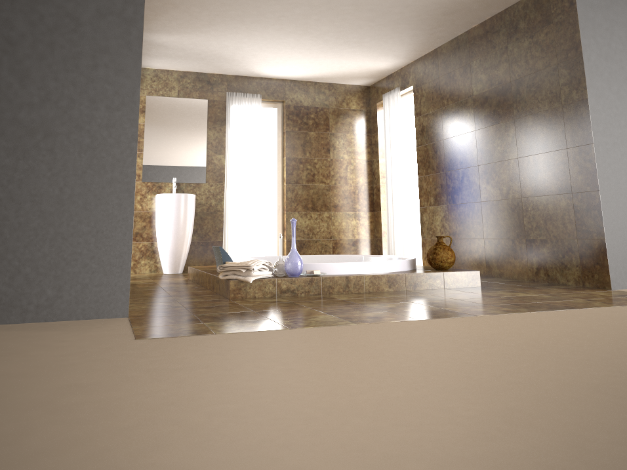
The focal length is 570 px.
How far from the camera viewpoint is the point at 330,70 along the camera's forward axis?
7.08 meters

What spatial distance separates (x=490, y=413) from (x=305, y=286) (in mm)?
2740

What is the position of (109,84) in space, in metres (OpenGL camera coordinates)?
(-1.16, 0.84, -3.10)

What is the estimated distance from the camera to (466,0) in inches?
192

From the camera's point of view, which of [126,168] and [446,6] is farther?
[446,6]

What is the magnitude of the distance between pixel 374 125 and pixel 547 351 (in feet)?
19.5

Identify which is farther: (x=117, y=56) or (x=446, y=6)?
(x=446, y=6)

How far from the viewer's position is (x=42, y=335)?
2.62 m

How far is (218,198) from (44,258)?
419 cm

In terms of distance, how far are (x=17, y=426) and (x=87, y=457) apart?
30cm

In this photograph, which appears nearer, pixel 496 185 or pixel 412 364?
pixel 412 364

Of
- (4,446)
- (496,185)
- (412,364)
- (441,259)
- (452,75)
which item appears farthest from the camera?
(452,75)

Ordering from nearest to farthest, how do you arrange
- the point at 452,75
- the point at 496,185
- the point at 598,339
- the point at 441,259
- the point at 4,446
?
the point at 4,446, the point at 598,339, the point at 441,259, the point at 496,185, the point at 452,75

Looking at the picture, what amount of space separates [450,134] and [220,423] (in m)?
5.19

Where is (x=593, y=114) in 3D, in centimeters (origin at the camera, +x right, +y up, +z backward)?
(217, 92, -432)

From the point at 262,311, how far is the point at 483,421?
81.1 inches

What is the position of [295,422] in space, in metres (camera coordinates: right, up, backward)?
(-0.04, -0.41, -1.41)

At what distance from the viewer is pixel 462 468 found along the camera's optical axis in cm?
114

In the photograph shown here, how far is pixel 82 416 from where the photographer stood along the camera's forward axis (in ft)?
4.82

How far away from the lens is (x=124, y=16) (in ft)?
10.3

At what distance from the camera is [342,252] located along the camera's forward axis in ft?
25.4

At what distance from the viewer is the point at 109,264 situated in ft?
10.3

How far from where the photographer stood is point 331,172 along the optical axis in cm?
768
